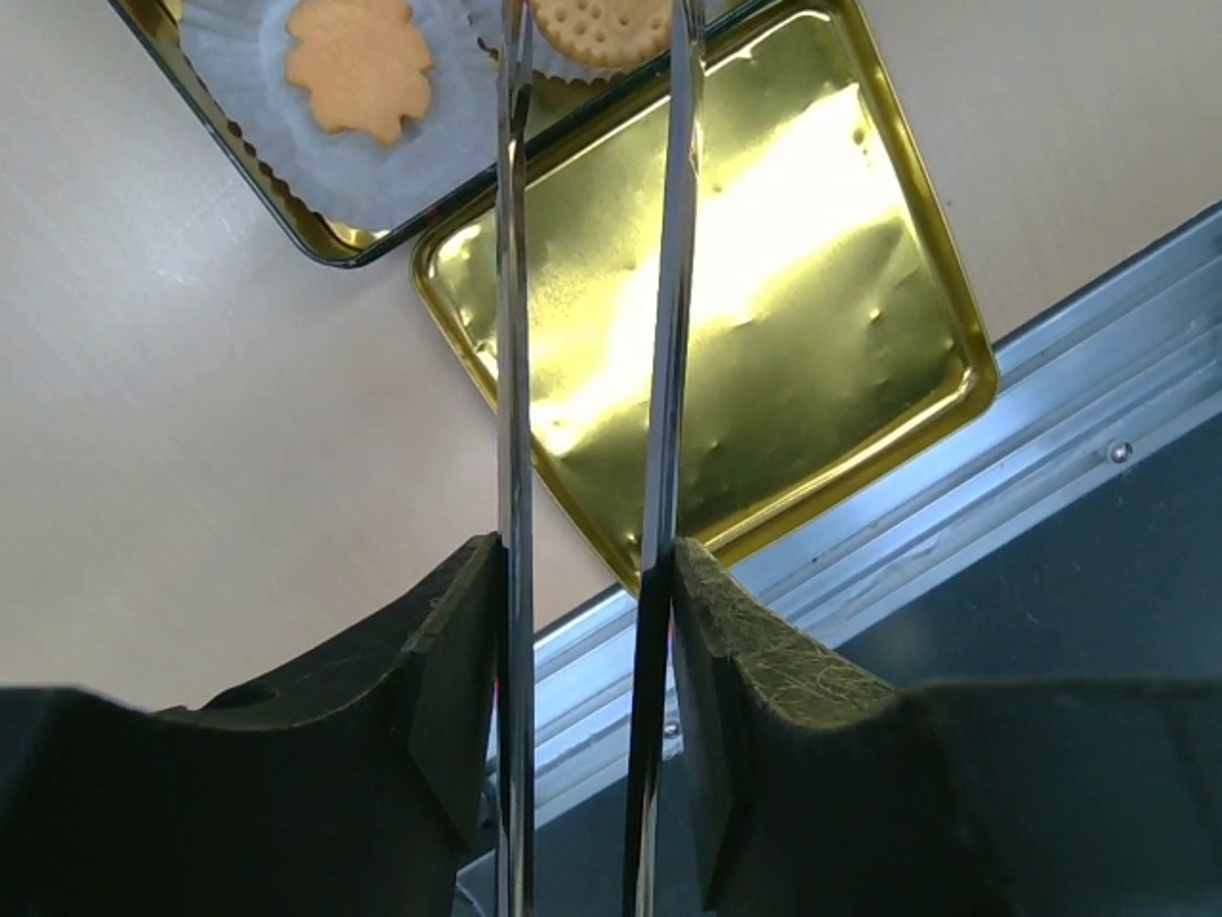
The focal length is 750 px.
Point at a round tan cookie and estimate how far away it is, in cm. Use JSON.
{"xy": [363, 58], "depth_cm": 22.1}
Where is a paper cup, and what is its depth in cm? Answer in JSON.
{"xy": [367, 186], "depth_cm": 23.5}
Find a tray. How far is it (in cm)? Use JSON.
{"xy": [842, 354], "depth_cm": 30.1}
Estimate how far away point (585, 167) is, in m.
0.259
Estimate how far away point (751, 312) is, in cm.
28.9
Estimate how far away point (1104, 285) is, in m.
0.311
